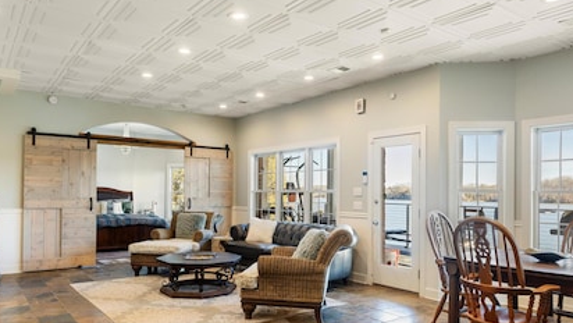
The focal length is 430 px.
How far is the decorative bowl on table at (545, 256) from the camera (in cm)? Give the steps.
Endpoints: (527, 255), (566, 257)
Actual span ≈ 30.2 cm
Apparent span = √((566 - 527)² + (257 - 255)²) = 39 px
Distance from the camera = focal length × actual span / apparent span = 430 × 30.2 / 39 = 333.0 cm
